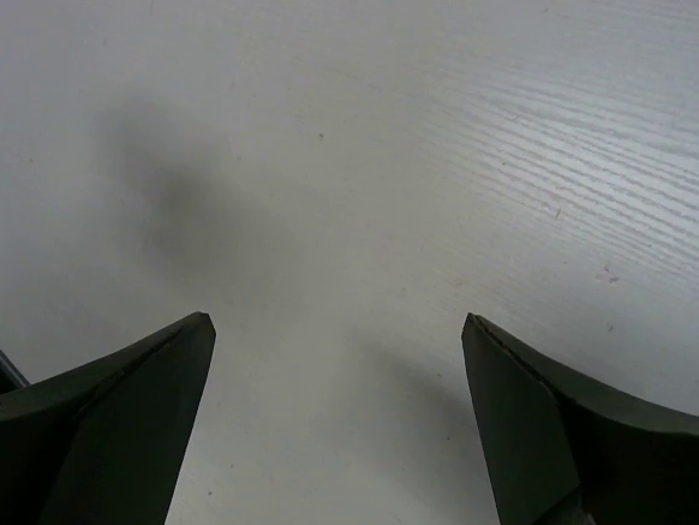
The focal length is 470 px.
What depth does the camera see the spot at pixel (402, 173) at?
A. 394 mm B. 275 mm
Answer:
B. 275 mm
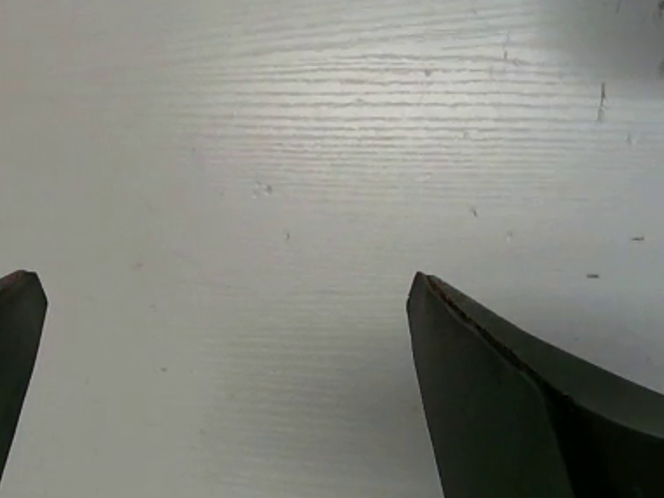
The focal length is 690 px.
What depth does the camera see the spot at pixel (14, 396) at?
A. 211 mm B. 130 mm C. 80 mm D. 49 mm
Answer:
B. 130 mm
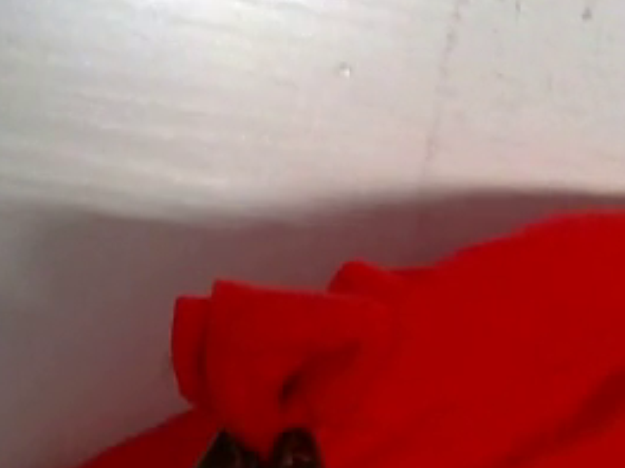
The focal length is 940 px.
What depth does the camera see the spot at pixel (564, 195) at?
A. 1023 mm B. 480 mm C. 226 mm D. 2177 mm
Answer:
C. 226 mm
